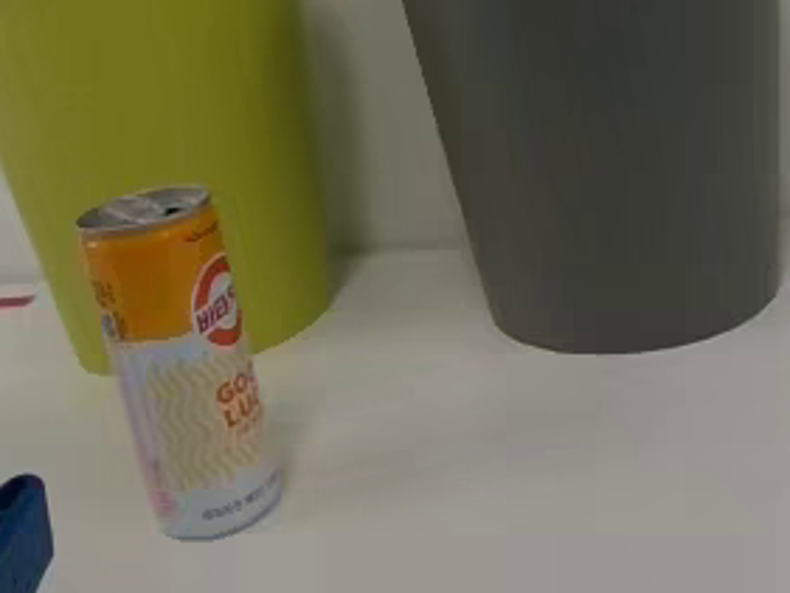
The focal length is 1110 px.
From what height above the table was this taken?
About 239 millimeters
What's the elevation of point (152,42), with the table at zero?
About 180 millimeters
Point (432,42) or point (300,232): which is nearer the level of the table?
Point (300,232)
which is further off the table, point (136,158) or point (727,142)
Point (136,158)
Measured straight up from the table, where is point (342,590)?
About 0 millimeters
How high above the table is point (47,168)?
About 124 millimeters
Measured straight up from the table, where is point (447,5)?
About 178 millimeters
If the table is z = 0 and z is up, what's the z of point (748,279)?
About 20 millimeters
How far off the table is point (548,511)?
About 0 millimeters
